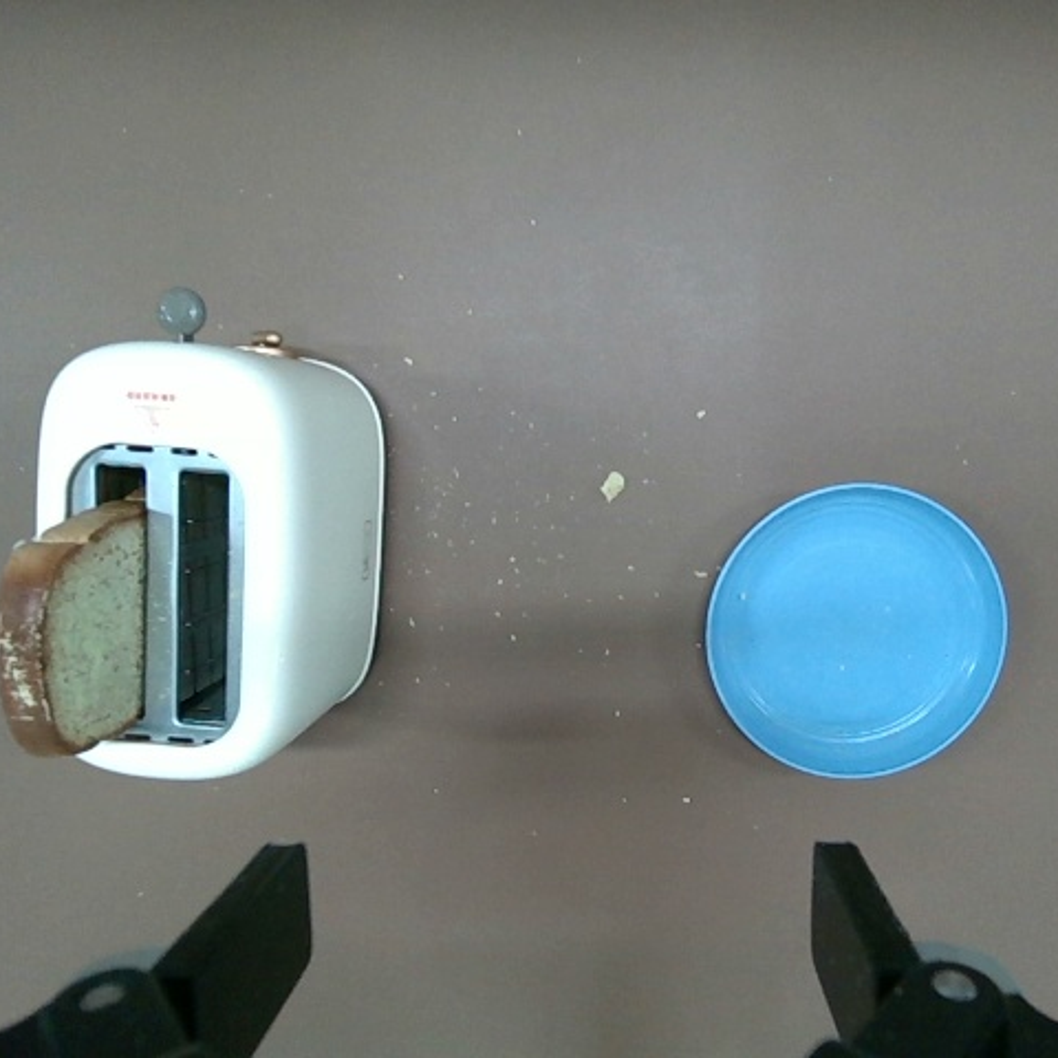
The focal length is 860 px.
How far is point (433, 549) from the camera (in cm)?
58.0
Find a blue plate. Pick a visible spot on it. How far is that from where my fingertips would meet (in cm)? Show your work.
Where the fingertips would meet: pixel (564, 861), depth ≈ 16.4 cm
Blue plate: pixel (858, 607), depth ≈ 57.7 cm
Forward = object depth - fingertip depth = 57.7 - 16.4 = 41.3 cm
Right of the fingertips ≈ 17.3 cm
Down from the fingertips ≈ -1.6 cm
Straight-line distance = √(forward² + right² + down²) = √(41.3² + 17.3² + (-1.6)²) = 44.8 cm
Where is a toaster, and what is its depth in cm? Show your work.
Position in the image: (250, 446)
Edge pixels: (198, 777), (215, 346)
Span in pixels = √((215 - 198)² + (777 - 346)²) = 431 px
Physical span ≈ 21.6 cm
Depth = focal length · physical span / span in pixels = 860 · 21.6 / 431 = 43.1 cm
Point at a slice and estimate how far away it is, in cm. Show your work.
Position in the image: (69, 633)
Edge pixels: (69, 519), (69, 752)
Span in pixels = 752 - 519 = 233 px
Physical span ≈ 10.3 cm
Depth = focal length · physical span / span in pixels = 860 · 10.3 / 233 = 38.0 cm
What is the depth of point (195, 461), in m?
0.415
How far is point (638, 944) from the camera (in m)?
0.614
